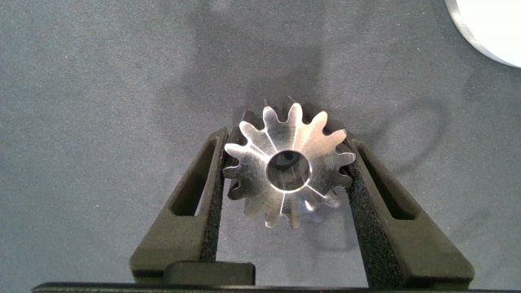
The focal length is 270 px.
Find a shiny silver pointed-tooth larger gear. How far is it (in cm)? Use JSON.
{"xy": [288, 176], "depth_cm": 11.8}
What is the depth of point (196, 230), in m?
0.071
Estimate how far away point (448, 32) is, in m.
0.130
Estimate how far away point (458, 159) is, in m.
0.159
